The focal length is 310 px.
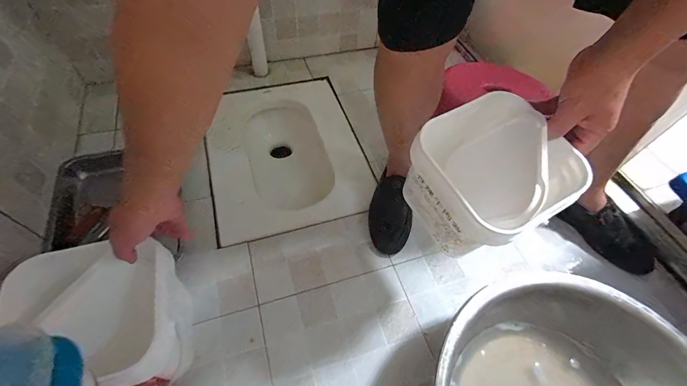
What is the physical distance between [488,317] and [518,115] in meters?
0.398

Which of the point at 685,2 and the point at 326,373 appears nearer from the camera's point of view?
the point at 685,2

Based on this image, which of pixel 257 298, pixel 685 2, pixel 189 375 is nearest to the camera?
pixel 685 2

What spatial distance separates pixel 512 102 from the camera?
45.1 centimetres

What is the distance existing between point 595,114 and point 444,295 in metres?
0.447

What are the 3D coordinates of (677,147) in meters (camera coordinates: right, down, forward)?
(1.521, -0.209, 1.422)

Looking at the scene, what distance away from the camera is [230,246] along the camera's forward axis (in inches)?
27.72

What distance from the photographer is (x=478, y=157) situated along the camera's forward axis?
0.458 meters

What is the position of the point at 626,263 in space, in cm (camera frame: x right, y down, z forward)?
(65.9, 16.4, 72.8)

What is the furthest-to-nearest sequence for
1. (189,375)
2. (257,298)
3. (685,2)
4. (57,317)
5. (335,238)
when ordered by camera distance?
(335,238), (257,298), (189,375), (57,317), (685,2)

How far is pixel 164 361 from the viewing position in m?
0.442

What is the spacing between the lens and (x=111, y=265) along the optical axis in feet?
1.541

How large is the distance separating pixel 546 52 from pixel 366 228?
1.606 feet

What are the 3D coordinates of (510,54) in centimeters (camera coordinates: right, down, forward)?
(31.6, -26.3, 59.1)

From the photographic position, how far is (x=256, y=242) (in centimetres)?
72.0

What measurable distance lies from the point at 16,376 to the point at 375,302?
0.533m

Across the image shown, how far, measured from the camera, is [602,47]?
0.362 meters

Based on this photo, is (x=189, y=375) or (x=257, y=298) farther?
(x=257, y=298)

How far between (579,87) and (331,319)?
557 millimetres

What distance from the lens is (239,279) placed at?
2.181ft

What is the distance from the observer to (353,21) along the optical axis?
1.104 meters

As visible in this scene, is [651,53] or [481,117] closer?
[651,53]

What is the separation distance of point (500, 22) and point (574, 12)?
115 millimetres
